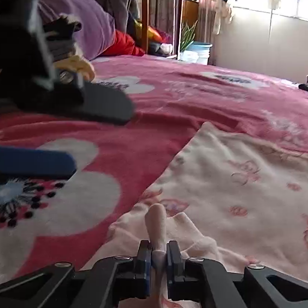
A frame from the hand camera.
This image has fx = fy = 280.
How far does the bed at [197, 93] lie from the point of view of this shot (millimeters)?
Around 594 mm
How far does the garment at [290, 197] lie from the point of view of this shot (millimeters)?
Around 246 mm
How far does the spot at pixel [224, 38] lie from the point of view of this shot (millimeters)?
Around 3156 mm
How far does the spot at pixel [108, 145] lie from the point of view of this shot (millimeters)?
Around 336 mm
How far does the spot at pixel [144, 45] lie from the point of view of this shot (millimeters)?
Around 1445 mm
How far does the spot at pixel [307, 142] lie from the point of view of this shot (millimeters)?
Around 384 mm
